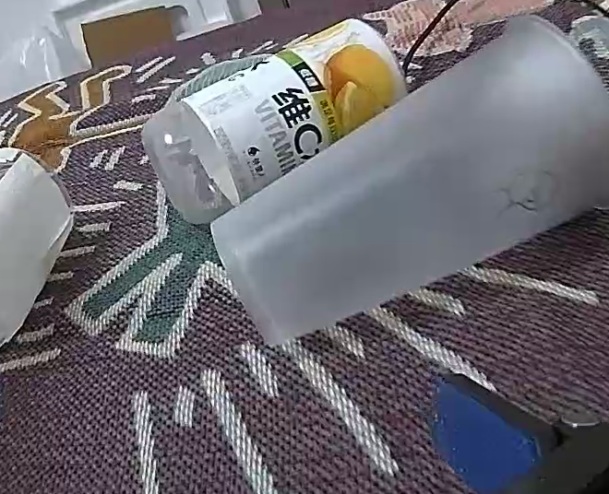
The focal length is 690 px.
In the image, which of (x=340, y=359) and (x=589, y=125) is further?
(x=340, y=359)

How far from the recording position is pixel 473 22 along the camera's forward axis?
1.472 ft

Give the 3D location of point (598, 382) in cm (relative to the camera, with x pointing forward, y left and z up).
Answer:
(21.5, -10.0, -4.6)

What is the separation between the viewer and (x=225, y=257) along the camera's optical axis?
0.25 m

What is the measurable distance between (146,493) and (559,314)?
16.4 cm

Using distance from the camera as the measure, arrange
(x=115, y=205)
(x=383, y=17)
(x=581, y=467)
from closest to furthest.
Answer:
(x=581, y=467) → (x=115, y=205) → (x=383, y=17)

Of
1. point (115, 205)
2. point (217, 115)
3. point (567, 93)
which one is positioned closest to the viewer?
point (567, 93)

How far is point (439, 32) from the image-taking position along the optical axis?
0.45m

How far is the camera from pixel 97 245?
1.203 ft

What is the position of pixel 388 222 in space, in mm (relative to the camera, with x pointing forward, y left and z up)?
(251, -31, 9)

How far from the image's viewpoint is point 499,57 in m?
0.25

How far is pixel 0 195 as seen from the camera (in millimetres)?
315

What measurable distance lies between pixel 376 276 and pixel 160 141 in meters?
0.14

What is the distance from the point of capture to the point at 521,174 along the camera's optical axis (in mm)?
243

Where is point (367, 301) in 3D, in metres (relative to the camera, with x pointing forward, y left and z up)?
(0.263, -0.024, -0.021)

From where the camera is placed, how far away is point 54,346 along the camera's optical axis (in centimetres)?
31.0

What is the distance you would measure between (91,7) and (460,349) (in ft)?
5.62

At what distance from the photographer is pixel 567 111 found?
0.23 m

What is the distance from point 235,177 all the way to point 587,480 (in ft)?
0.86

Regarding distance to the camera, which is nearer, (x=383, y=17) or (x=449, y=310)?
(x=449, y=310)

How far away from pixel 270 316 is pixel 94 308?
11.0 centimetres

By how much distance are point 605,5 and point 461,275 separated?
265mm

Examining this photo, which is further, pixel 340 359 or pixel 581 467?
pixel 340 359
